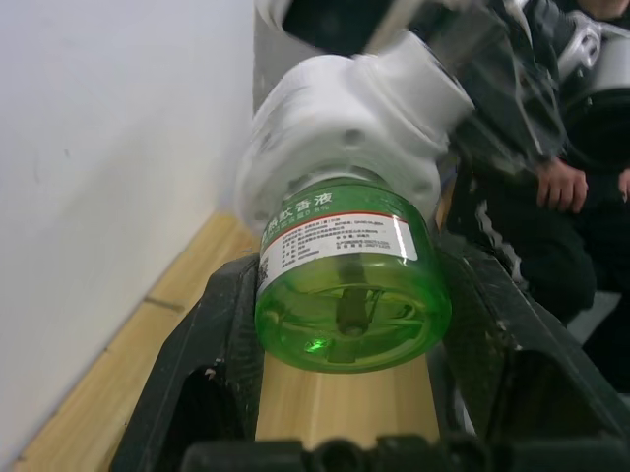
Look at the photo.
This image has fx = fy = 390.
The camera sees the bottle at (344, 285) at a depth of 71 millimeters.
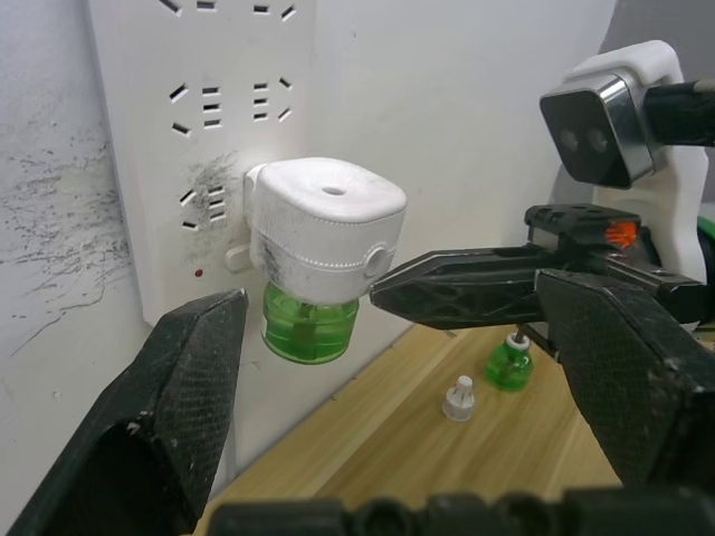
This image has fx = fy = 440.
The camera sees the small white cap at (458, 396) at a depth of 409 millimeters.
